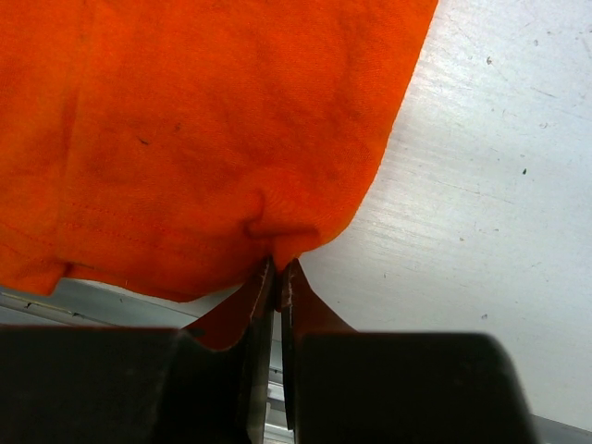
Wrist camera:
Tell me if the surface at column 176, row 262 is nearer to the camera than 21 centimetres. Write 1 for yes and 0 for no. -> 1
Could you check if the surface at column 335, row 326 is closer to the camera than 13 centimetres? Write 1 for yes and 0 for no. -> 1
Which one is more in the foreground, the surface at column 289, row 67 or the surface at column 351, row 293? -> Closer: the surface at column 289, row 67
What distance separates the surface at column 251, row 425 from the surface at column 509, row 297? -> Estimated: 13.0 centimetres.
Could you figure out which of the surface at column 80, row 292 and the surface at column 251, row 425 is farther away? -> I'd go with the surface at column 80, row 292.
